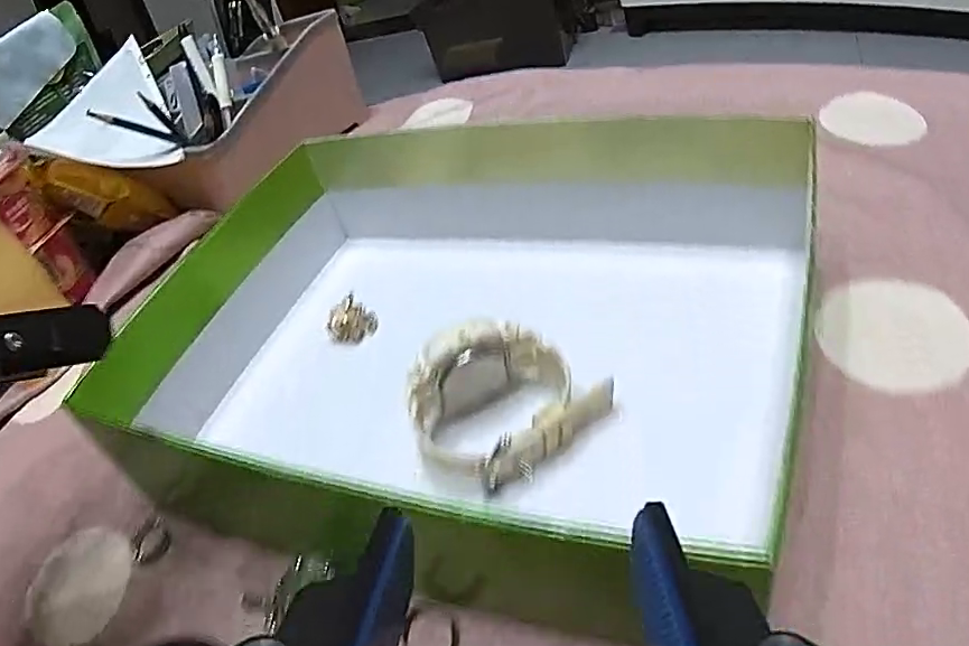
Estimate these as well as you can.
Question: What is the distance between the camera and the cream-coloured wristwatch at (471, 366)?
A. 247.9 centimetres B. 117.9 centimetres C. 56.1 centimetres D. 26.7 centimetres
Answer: D. 26.7 centimetres

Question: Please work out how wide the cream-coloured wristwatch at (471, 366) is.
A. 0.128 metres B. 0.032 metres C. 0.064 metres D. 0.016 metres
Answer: C. 0.064 metres

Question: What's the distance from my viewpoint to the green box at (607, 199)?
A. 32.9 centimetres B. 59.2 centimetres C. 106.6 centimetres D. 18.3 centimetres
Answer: A. 32.9 centimetres

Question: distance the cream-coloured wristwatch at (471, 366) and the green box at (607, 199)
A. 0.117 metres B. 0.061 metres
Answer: A. 0.117 metres

